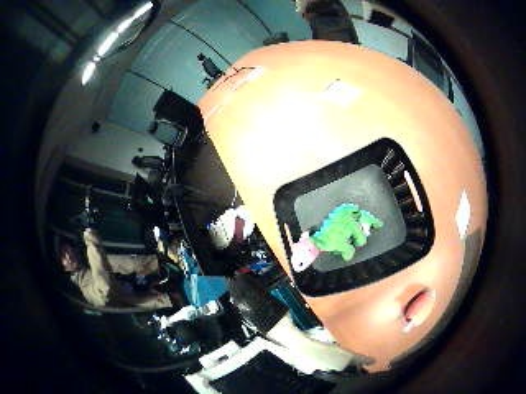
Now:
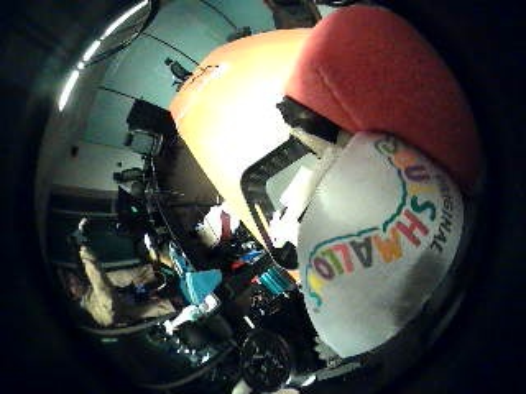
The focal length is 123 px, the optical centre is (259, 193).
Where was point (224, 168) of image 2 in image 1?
[252, 176]
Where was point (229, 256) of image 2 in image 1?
[236, 261]
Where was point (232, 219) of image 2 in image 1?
[246, 225]
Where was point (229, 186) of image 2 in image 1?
[256, 197]
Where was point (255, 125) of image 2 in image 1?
[290, 137]
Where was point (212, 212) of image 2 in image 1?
[227, 214]
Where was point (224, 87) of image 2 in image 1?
[259, 92]
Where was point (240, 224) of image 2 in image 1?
[254, 231]
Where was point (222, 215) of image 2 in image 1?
[236, 219]
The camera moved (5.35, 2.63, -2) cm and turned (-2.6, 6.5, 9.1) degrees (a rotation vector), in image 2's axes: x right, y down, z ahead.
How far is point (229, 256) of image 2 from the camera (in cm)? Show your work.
In image 1: (236, 261)
Lens distortion: too large to triangulate
Depth by eye: about 109.7 cm
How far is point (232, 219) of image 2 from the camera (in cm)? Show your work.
In image 1: (246, 225)
Lens distortion: small
Corrected for the turn = (246, 225) rotated by (2.6, -6.5, -9.1) degrees = (237, 222)
Shift in x = 237 - 232 = 5 px, too small to triangulate
Depth by eye: about 111.3 cm
